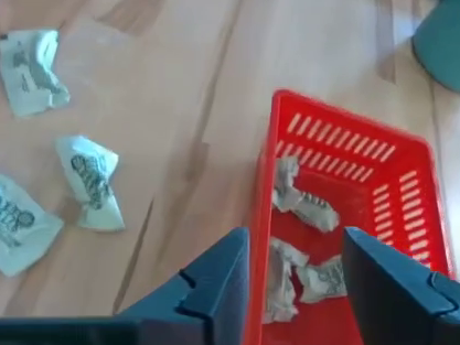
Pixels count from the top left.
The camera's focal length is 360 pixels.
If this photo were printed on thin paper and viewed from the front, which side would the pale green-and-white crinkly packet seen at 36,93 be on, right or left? left
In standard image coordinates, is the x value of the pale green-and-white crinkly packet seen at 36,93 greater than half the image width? no
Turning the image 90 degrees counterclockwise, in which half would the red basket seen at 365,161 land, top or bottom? top
